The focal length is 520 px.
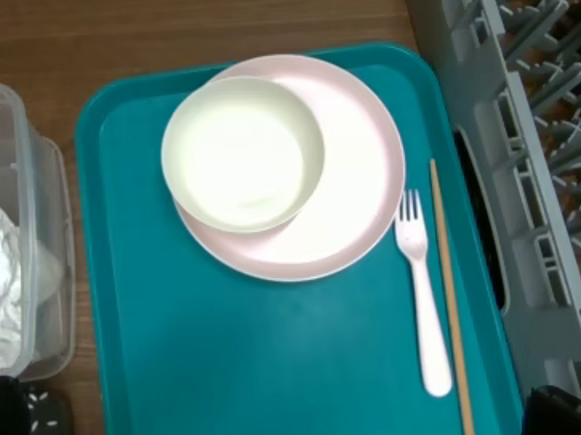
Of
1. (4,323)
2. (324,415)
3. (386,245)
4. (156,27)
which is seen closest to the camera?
(4,323)

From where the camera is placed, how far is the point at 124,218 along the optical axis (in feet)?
1.345

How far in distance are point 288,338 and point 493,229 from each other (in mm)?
176

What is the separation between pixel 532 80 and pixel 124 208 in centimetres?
35.7

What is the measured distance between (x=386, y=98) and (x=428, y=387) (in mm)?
238

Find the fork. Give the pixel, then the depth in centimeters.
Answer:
(423, 301), 40.5 centimeters

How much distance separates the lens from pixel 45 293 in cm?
34.9

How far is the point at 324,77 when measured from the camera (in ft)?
1.418

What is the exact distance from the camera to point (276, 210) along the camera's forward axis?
1.362 feet

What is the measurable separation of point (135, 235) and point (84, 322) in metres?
0.076

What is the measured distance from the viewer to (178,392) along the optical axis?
38.5cm

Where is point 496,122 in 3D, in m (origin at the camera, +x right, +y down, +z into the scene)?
(0.150, -0.069, 0.382)

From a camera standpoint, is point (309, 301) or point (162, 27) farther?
point (162, 27)

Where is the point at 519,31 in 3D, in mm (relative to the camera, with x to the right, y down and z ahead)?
(194, -158, 446)

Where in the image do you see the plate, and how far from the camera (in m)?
(356, 173), 0.427 m

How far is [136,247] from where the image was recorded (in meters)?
0.406

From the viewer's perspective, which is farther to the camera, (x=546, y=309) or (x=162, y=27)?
(x=162, y=27)

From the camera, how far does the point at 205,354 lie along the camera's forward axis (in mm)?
392

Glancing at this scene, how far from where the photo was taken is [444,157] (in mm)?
431
